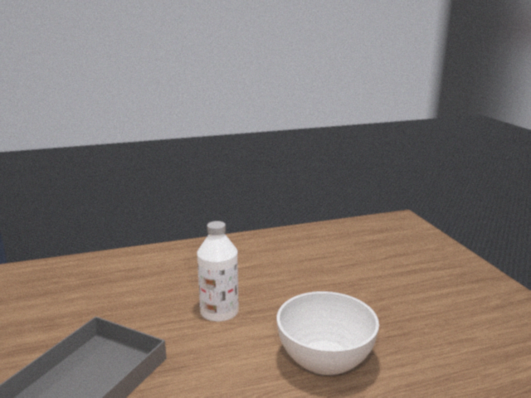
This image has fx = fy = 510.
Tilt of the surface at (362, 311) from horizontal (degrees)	83
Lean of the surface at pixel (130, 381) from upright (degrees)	0
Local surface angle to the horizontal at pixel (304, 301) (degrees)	84
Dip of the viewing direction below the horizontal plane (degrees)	22
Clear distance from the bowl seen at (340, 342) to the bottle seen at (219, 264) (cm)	11.2
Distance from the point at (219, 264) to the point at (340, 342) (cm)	23.7
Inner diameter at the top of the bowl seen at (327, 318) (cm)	14.7
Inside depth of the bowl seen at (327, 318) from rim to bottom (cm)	7.1
